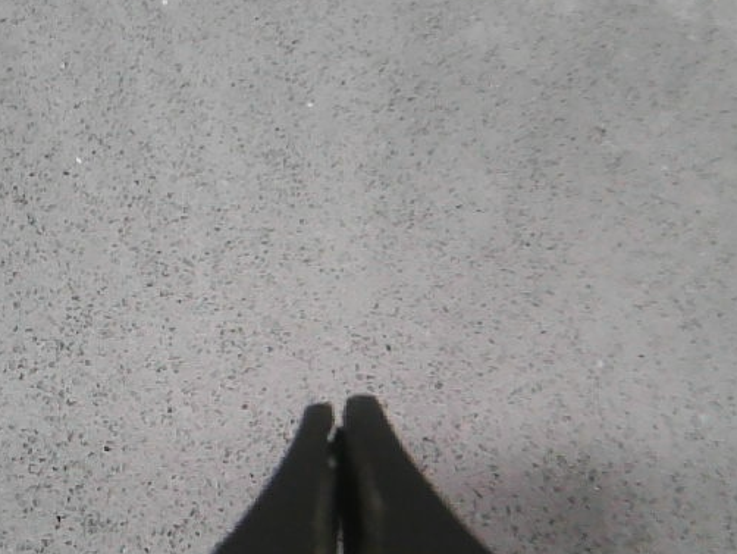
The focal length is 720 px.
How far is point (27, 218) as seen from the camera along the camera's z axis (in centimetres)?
33.3

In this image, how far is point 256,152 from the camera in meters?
0.366

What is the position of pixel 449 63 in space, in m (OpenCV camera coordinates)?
(0.046, -0.121, 0.411)

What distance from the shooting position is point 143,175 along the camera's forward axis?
1.154 ft

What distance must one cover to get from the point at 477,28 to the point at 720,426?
250 millimetres

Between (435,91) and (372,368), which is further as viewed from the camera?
(435,91)

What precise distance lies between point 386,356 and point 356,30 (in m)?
0.204

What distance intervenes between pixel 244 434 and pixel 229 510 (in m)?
0.030

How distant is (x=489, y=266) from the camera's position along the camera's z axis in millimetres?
346

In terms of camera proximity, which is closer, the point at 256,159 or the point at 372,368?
the point at 372,368

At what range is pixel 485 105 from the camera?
397 mm

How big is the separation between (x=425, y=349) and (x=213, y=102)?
0.174 m

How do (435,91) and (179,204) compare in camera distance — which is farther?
(435,91)

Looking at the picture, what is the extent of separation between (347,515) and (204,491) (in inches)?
7.86

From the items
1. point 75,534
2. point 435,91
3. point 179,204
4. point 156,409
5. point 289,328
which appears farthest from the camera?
point 435,91

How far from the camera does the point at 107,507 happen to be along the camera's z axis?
27.6 cm

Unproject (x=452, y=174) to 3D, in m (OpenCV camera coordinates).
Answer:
(0.043, -0.053, 0.371)

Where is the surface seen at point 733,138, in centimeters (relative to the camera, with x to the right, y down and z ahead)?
(19.7, -7.5, 40.2)

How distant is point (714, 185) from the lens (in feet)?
1.260

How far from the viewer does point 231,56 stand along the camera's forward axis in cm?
39.7

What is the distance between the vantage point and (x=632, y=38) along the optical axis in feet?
1.425

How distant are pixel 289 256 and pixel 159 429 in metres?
0.097

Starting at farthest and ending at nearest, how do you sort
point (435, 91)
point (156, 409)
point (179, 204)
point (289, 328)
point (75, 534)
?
point (435, 91) → point (179, 204) → point (289, 328) → point (156, 409) → point (75, 534)
